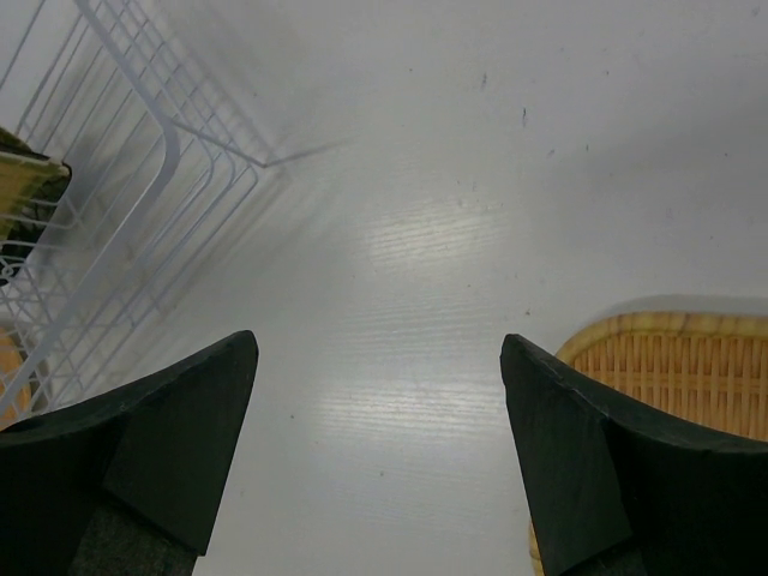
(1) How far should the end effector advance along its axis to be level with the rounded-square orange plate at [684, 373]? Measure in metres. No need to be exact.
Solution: 0.04 metres
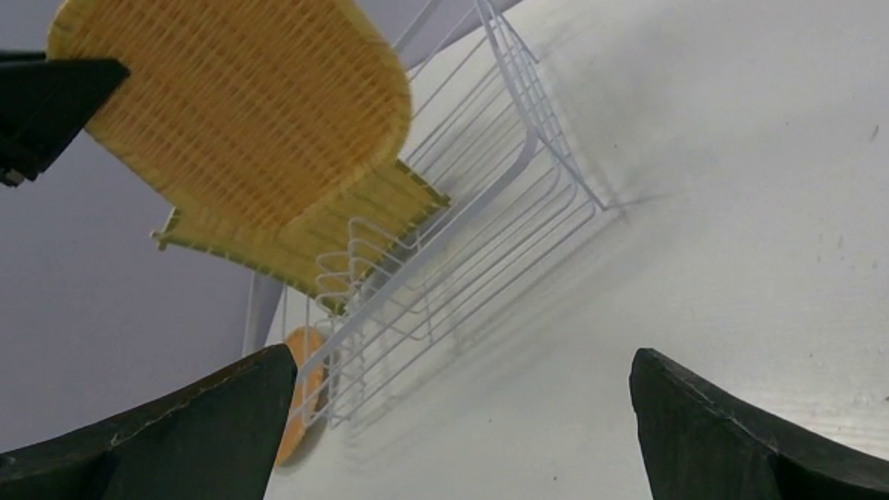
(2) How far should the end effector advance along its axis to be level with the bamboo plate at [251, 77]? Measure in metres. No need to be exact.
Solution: 0.28 metres
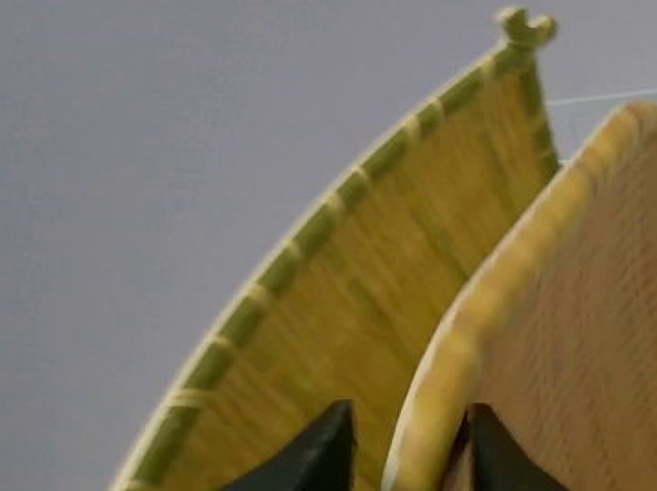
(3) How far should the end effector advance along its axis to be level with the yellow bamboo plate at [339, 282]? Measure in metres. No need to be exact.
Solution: 0.06 metres
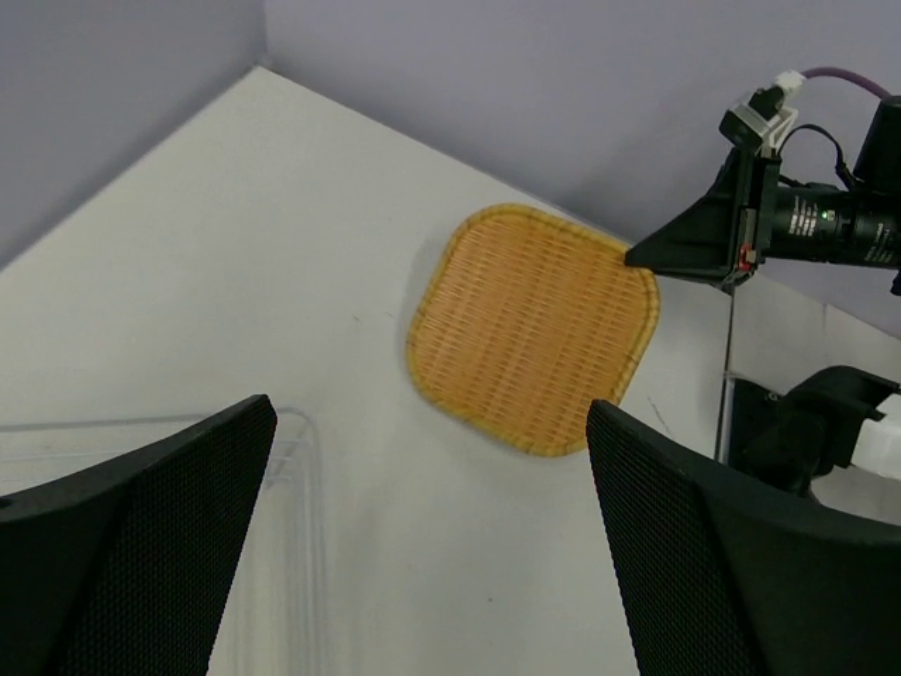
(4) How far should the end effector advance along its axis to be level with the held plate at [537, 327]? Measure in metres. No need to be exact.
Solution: 0.24 metres
